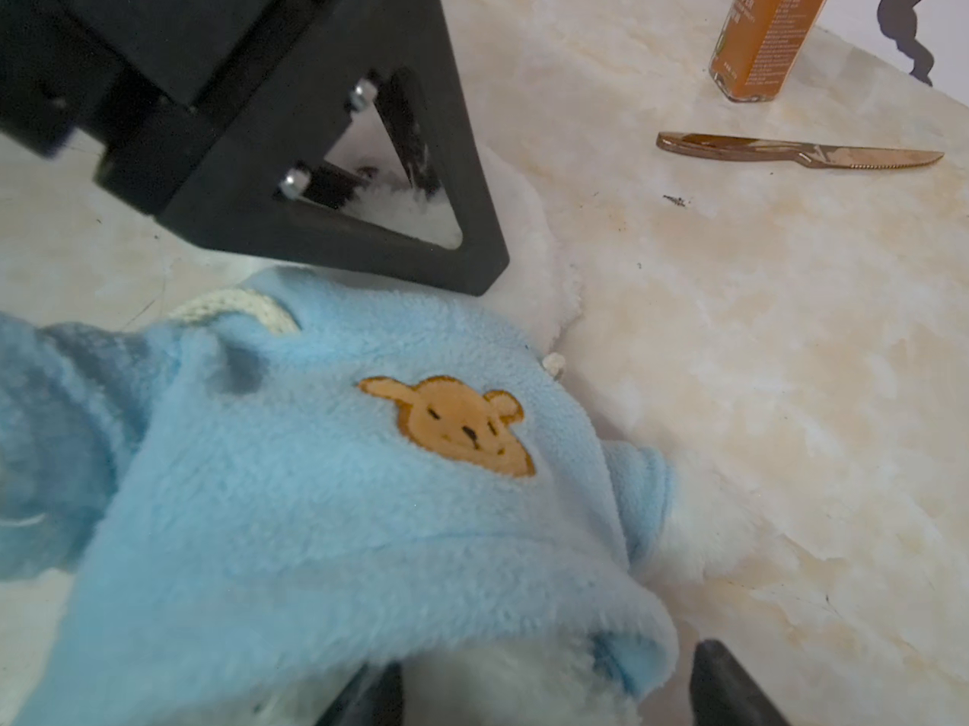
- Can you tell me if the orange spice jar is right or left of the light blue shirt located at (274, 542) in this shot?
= right
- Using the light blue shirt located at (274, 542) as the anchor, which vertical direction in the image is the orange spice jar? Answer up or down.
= up
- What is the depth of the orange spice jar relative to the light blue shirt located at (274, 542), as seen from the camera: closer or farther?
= farther
